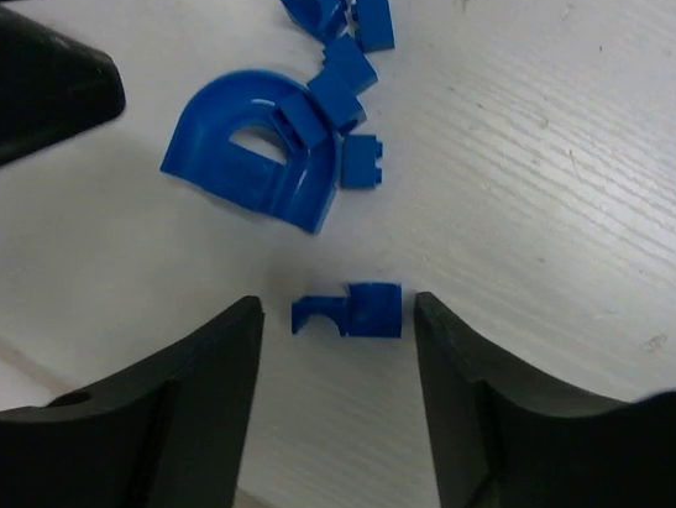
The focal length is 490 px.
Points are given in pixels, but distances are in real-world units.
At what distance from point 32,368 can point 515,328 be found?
16.3cm

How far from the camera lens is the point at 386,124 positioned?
0.150m

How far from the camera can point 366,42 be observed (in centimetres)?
14.2

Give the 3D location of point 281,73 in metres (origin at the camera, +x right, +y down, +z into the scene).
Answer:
(-0.018, -0.057, 0.154)

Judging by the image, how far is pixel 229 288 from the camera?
0.527ft

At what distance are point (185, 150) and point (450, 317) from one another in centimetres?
8.9

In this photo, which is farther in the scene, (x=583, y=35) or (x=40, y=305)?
(x=40, y=305)

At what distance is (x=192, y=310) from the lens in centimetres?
16.3

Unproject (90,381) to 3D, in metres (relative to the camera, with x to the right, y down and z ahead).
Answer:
(-0.084, 0.043, 0.169)

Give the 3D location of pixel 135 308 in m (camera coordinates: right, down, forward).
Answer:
(-0.068, 0.018, 0.165)

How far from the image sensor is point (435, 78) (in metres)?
0.147

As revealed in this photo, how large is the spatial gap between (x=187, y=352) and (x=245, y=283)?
6.1 cm

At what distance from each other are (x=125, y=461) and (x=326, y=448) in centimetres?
10.4

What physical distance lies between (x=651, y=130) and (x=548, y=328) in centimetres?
6.7

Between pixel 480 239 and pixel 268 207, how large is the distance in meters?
0.065

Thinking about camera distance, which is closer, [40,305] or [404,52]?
[404,52]

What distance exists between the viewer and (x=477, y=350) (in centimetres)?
9.6

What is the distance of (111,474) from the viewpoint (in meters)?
0.062

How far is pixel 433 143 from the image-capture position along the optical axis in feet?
0.488

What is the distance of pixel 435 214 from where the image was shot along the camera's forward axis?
150 mm

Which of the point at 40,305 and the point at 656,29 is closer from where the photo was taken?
the point at 656,29
